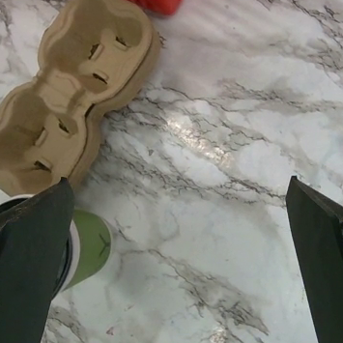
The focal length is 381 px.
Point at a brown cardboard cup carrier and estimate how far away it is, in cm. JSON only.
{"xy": [71, 92], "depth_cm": 35.5}
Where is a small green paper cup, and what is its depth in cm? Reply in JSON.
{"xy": [90, 246], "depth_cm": 32.0}
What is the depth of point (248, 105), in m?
0.393
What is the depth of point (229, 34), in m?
0.412
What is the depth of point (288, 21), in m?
0.402
